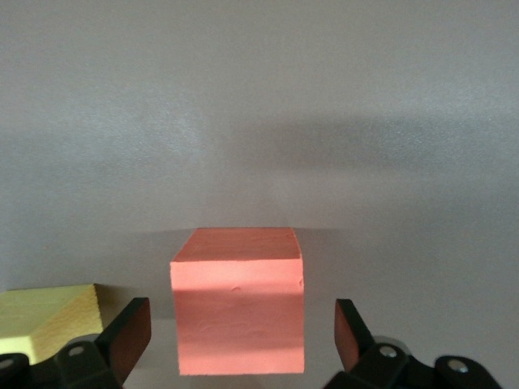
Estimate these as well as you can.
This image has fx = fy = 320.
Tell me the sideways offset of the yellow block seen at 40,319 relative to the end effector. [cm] Left 11.0 cm.
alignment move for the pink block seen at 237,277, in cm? Left 0.1 cm, up 2.8 cm.
